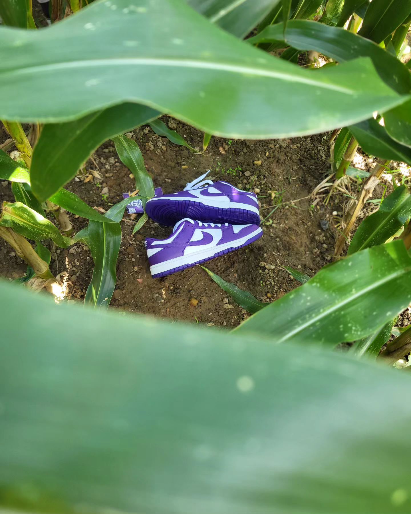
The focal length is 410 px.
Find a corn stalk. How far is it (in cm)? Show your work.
Location: (360, 202)
Endpoints: (335, 254), (382, 160)
Size in the image = sqrt((382 - 335)^2 + (254 - 160)^2) = 105 px
Physical size: about 23.0 cm
Depth = focal length * physical size / size in the image = 410 * 23.0 / 105 = 89.8 cm
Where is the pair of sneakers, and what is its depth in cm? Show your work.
Location: (201, 224)
Endpoints: (147, 249), (257, 200)
Size in the image = sqrt((257 - 147)^2 + (249 - 200)^2) = 120 px
Physical size: about 29.6 cm
Depth = focal length * physical size / size in the image = 410 * 29.6 / 120 = 101.1 cm
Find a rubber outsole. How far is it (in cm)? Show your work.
Location: (197, 213)
Endpoints: (145, 209), (259, 217)
Size in the image = sqrt((259 - 145)^2 + (217 - 209)^2) = 114 px
Physical size: about 28.8 cm
Depth = focal length * physical size / size in the image = 410 * 28.8 / 114 = 103.6 cm
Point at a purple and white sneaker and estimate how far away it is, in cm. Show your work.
Location: (197, 244)
Endpoints: (148, 258), (260, 228)
Size in the image = sqrt((260 - 148)^2 + (258 - 228)^2) = 116 px
Physical size: about 27.8 cm
Depth = focal length * physical size / size in the image = 410 * 27.8 / 116 = 98.3 cm
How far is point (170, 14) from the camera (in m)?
0.426
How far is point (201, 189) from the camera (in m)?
1.055
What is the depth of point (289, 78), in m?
0.412
